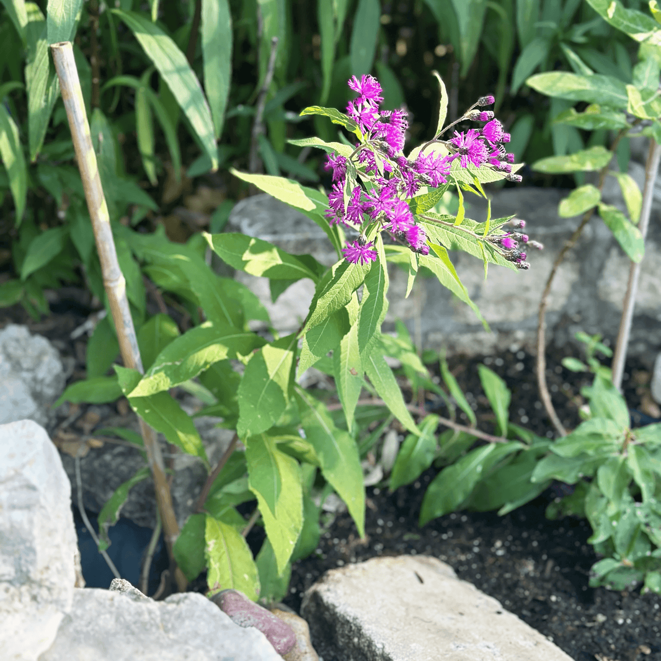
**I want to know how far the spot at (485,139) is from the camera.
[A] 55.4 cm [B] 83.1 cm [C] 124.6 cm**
B

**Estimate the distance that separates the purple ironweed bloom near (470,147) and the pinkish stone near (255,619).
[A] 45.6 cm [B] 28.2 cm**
A

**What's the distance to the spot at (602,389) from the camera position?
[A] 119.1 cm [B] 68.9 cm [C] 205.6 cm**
A

